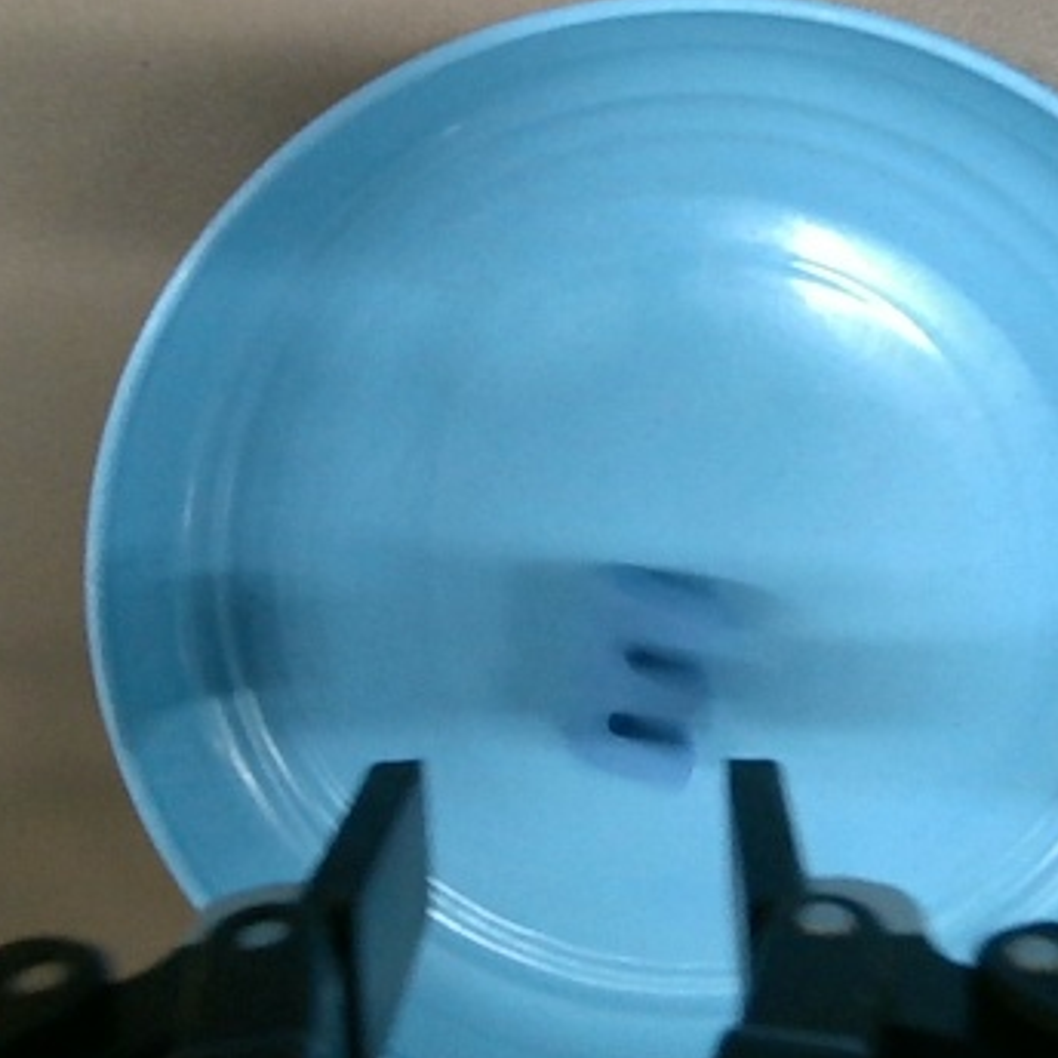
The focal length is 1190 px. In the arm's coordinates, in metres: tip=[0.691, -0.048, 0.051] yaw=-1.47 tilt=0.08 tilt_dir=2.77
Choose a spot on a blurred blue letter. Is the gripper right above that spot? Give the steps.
Blurred blue letter: at (647, 690)
Where the gripper would land: (598, 675)
Error right in the image ~ 0.008 m
Error up in the image ~ -0.002 m
Image right, in the arm's axes = (cos(yaw), sin(yaw)) = (cos(-1.47), sin(-1.47)) = (0.101, -0.995)
Image up, in the arm's axes = (-sin(yaw), cos(yaw)) = (0.995, 0.101)
Move = error right * image right + error up * image up = 0.008 * (0.101, -0.995) + (-0.002) * (0.995, 0.101) = (-0.001, -0.008) m
Target = tip + move = (0.691, -0.048) + (-0.001, -0.008) = (0.690, -0.056) m
Length of the move = sqrt((-0.001)**2 + (-0.008)**2) = 0.008 m
Lined up (within 0.02 m)? 0.008 < 0.02, so yes
